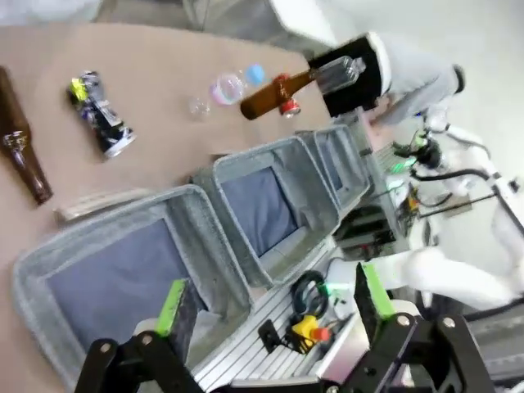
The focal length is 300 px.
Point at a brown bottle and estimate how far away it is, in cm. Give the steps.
Location: (275, 94)
Edges: (272, 81), (286, 102)
Size in the image = sqrt((286 - 272)^2 + (102 - 81)^2) = 25 px
Actual size: about 5.5 cm
Depth = focal length * actual size / size in the image = 300 * 5.5 / 25 = 66.0 cm
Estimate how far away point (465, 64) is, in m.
2.341
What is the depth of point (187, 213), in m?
0.434
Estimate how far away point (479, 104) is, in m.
2.392
